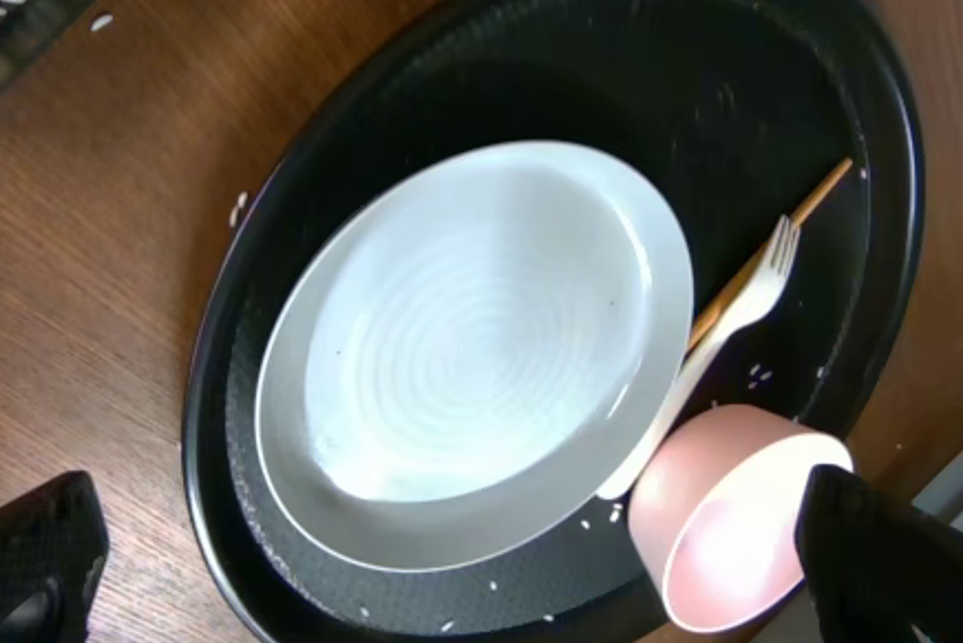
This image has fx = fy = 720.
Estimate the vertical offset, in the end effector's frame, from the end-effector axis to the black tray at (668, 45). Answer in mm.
23 mm up
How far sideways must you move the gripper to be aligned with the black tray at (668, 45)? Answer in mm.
81 mm to the right
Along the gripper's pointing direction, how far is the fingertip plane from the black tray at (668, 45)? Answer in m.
0.211 m
